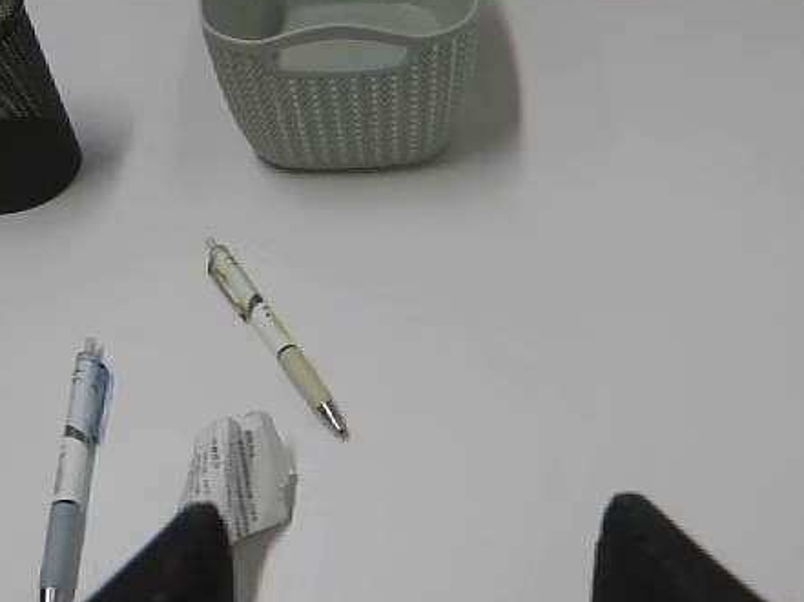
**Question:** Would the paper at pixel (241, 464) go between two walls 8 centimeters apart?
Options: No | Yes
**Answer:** Yes

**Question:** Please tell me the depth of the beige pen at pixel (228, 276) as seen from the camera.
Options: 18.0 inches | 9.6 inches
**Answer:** 18.0 inches

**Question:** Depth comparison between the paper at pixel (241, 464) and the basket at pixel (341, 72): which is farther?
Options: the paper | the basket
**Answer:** the basket

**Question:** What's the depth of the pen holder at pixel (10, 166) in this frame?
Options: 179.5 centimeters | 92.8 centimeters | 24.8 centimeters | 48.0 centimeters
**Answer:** 48.0 centimeters

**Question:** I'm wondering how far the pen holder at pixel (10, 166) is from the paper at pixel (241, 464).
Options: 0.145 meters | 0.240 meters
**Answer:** 0.240 meters

